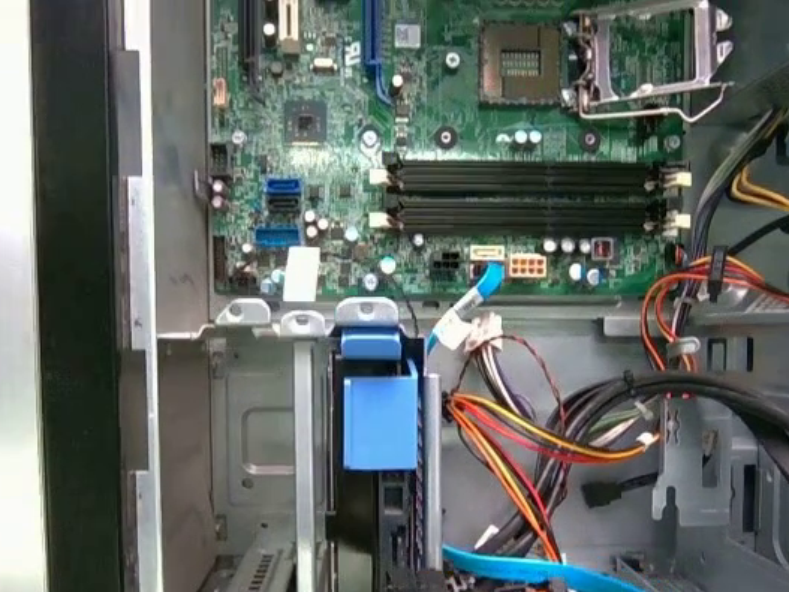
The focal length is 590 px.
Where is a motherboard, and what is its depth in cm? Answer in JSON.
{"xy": [400, 134], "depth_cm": 30.3}
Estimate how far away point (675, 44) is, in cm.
30.5
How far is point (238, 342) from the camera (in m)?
0.318
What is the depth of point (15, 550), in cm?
32.4
